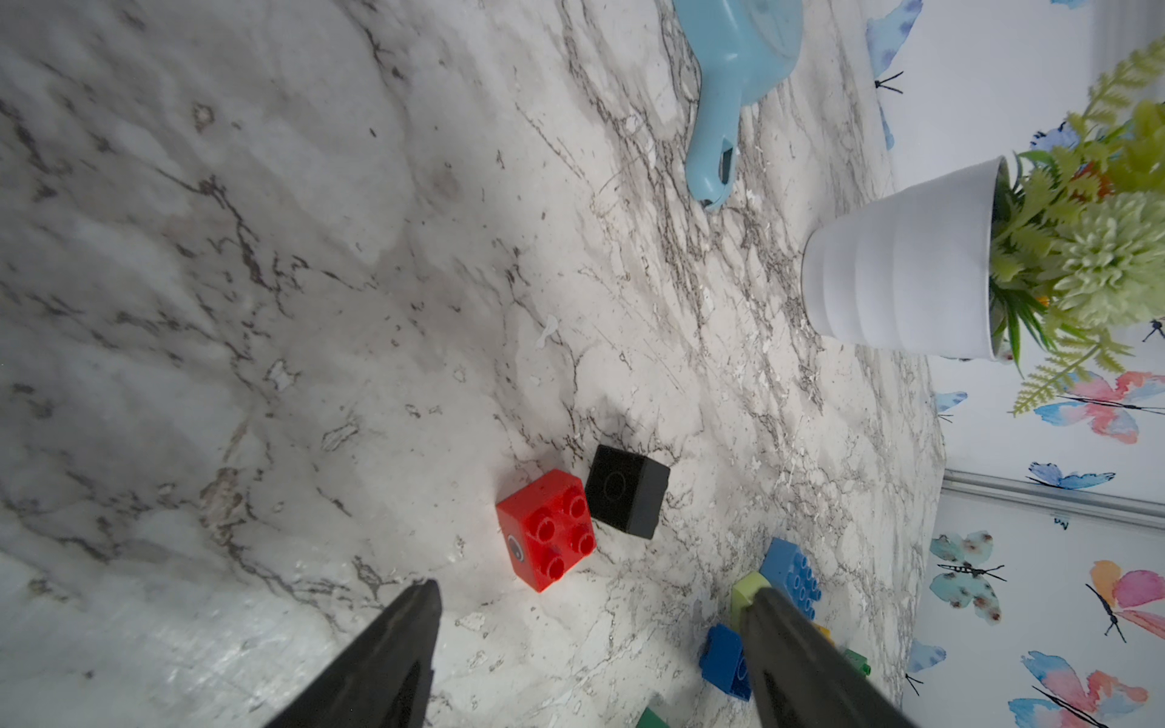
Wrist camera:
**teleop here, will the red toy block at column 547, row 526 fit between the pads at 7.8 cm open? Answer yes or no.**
Yes

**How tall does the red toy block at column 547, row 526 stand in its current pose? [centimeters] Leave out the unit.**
2.4

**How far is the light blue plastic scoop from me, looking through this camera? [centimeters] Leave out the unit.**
23.1

